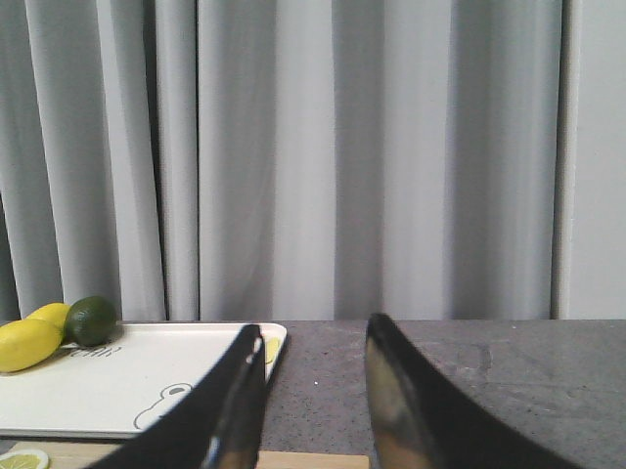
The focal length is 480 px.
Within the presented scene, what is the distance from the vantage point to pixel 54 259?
33.14 inches

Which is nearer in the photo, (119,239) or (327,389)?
(327,389)

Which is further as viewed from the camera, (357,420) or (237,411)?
(357,420)

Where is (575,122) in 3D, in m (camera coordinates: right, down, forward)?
(0.364, -0.138, 0.665)

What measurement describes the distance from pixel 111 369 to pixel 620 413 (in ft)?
1.886

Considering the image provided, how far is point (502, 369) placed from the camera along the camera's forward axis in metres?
0.574

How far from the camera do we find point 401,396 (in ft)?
0.256

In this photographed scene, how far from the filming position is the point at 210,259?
0.768 meters

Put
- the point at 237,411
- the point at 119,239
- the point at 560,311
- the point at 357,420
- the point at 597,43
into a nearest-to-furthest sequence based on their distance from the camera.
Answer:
the point at 237,411
the point at 357,420
the point at 597,43
the point at 560,311
the point at 119,239

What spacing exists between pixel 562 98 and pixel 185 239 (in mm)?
593

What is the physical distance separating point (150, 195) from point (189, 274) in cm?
13.8

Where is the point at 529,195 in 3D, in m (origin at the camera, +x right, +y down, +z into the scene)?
(0.321, -0.040, 0.708)

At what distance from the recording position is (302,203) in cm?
76.0

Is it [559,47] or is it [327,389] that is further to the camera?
[559,47]

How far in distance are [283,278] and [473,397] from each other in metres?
0.374

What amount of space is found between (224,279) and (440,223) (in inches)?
13.92

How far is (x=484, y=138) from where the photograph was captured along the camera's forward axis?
2.346 feet

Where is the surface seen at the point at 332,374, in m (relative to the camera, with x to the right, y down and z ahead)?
(0.027, 0.183, 0.583)

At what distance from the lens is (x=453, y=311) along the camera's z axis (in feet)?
2.459

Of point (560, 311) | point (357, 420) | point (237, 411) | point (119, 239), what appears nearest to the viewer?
point (237, 411)

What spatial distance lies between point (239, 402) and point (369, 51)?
696 millimetres

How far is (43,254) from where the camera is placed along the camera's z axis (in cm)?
83.3

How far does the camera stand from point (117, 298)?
2.777 feet
